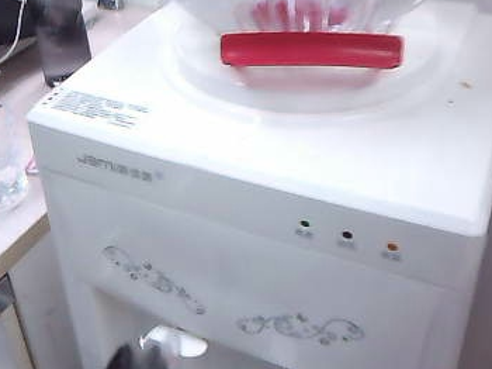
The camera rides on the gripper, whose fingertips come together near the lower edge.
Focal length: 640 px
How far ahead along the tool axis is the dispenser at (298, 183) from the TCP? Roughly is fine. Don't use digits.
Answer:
Twenty-two centimetres.
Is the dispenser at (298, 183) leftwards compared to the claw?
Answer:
No.
